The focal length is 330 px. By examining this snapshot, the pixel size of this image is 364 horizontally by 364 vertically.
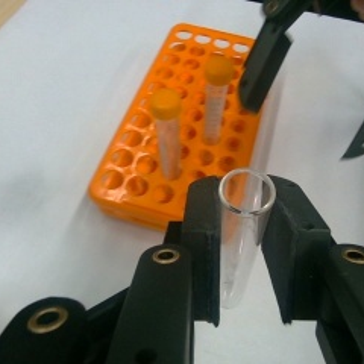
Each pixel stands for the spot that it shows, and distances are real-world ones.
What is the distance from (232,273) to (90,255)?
21.3cm

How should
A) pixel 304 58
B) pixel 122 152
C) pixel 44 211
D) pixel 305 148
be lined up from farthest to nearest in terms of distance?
1. pixel 304 58
2. pixel 305 148
3. pixel 44 211
4. pixel 122 152

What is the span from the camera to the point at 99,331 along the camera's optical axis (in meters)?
0.06

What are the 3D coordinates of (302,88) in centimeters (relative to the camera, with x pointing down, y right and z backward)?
(-11.6, 15.0, -39.7)

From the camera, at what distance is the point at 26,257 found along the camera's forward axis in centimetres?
30.2

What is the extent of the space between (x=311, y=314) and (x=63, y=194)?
0.29m

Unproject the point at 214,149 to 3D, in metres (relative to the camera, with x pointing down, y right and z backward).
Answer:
(-0.029, 0.030, -0.296)

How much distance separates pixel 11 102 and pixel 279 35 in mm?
339

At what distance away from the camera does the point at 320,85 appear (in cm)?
39.8

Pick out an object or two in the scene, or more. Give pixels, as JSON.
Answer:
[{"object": "clear glass tube", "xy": [239, 234]}]

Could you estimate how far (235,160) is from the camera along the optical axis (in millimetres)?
291

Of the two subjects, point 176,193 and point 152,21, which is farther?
point 152,21

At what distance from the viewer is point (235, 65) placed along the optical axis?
353mm

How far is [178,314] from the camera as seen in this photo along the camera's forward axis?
55 millimetres

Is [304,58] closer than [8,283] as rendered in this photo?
No

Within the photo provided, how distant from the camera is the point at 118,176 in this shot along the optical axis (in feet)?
0.94

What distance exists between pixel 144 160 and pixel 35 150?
0.14 m

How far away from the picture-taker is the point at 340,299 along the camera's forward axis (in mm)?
61
